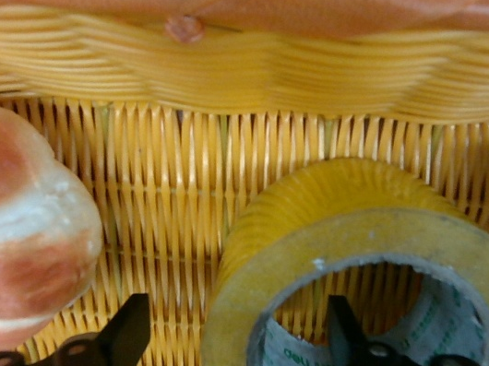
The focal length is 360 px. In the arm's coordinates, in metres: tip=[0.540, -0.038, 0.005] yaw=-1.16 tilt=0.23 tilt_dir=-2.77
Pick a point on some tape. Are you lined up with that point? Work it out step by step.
Tape: pixel (340, 214)
Spot straight below the gripper: (238, 311)
Offset right in the image ≈ 0.034 m
Offset up in the image ≈ 0.070 m
Image right, in the arm's axes = (cos(yaw), sin(yaw)) = (cos(-1.16), sin(-1.16)) = (0.399, -0.917)
Image up, in the arm's axes = (-sin(yaw), cos(yaw)) = (0.917, 0.399)
Move = offset right × image right + offset up × image up = 0.034 × (0.399, -0.917) + 0.070 × (0.917, 0.399) = (0.078, -0.003) m
Goal = tip + move = (0.540, -0.038) + (0.078, -0.003) = (0.618, -0.041) m
Length of the move = √(0.078² + (-0.003)²) = 0.078 m
Lined up (within 0.02 m)? 0.078 ≥ 0.02, so no
